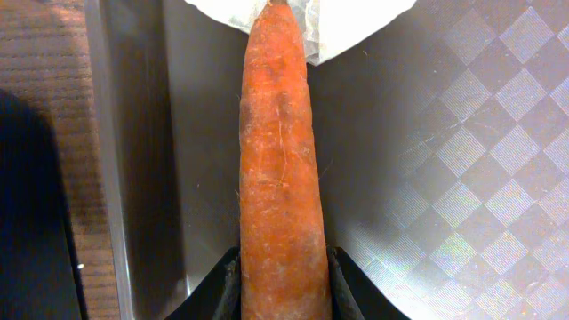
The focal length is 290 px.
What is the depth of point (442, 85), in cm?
9.0
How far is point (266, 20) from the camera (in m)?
0.08
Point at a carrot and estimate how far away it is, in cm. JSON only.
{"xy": [285, 292], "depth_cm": 7.2}
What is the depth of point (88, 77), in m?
0.09
